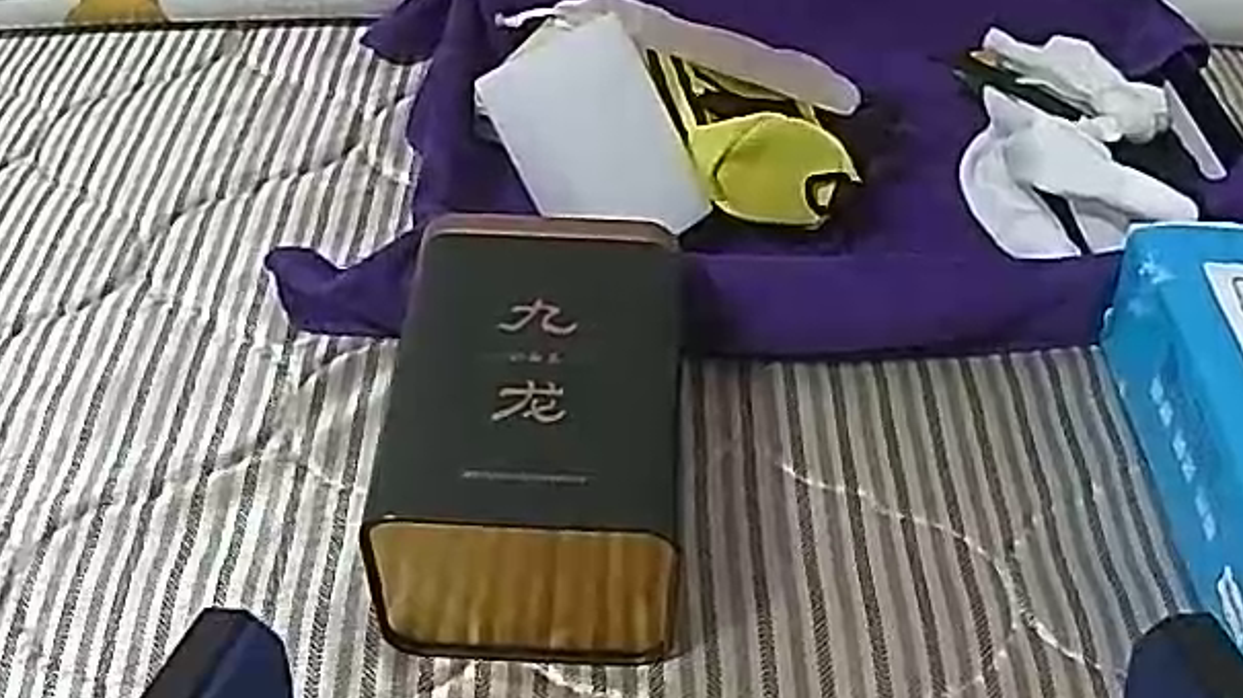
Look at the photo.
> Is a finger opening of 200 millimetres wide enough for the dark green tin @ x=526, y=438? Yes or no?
Yes.
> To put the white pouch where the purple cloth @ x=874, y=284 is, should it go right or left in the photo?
Right.
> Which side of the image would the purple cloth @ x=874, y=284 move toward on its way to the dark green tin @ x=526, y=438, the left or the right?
Left.
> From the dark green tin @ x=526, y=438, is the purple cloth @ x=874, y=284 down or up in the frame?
Up.
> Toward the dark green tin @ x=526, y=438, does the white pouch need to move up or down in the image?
Down.
